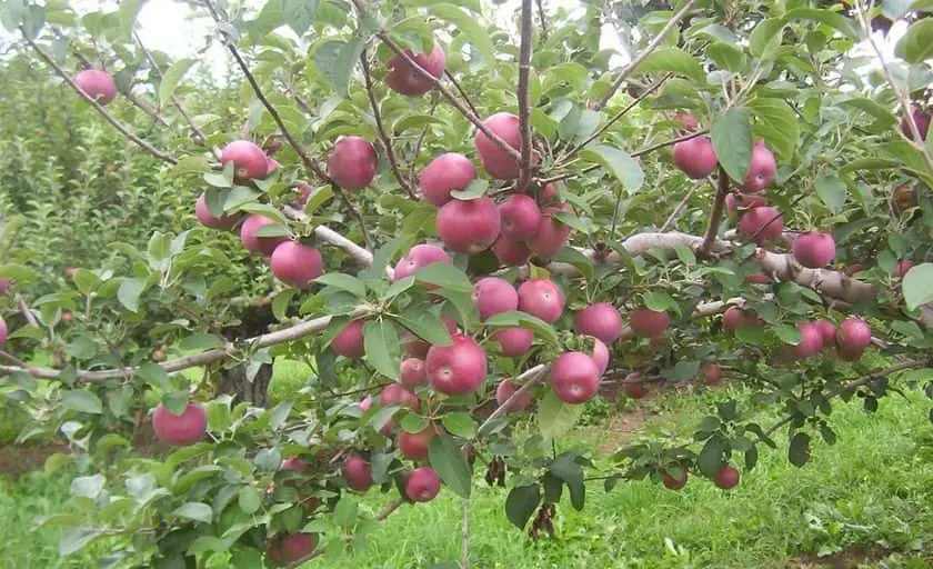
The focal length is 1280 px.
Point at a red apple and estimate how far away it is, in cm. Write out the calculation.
Location: (492, 149)
Edge pixels: (499, 178), (501, 112)
Size in the image = √((501 - 499)² + (178 - 112)²) = 66 px
Real size ≈ 7.3 cm
Distance = focal length × real size / size in the image = 1280 × 7.3 / 66 = 141.6 cm
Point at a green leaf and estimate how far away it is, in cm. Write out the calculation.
Location: (733, 142)
Edge pixels: (732, 109), (735, 180)
Size in the image = √((735 - 732)² + (180 - 109)²) = 71 px
Real size ≈ 8.0 cm
Distance = focal length × real size / size in the image = 1280 × 8.0 / 71 = 144.2 cm
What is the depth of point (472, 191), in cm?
140.8
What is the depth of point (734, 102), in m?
1.498
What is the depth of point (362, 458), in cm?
197.1
